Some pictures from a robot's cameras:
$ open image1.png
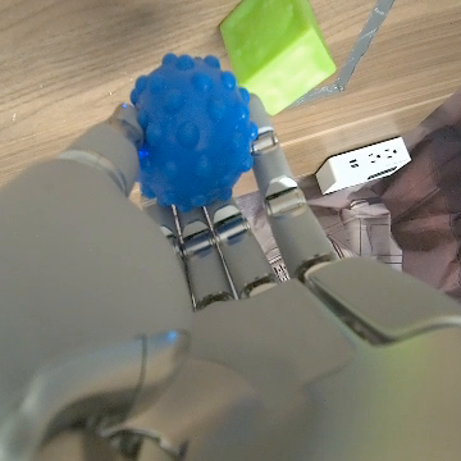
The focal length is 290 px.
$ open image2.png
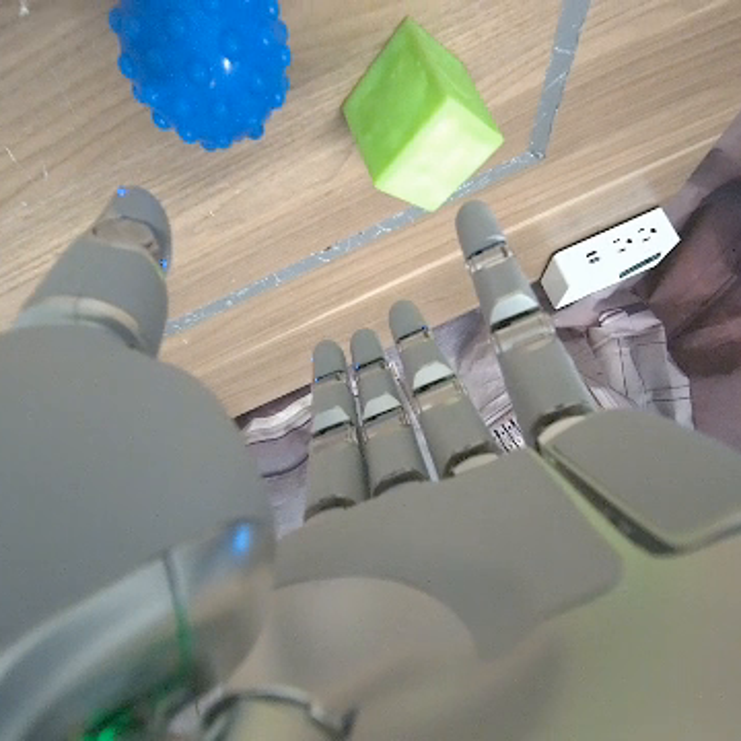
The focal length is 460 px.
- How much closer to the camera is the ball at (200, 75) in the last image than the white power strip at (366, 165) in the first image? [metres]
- 0.358 meters
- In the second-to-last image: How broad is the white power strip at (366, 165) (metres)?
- approximately 0.059 meters
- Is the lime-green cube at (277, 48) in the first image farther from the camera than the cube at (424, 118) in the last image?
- no
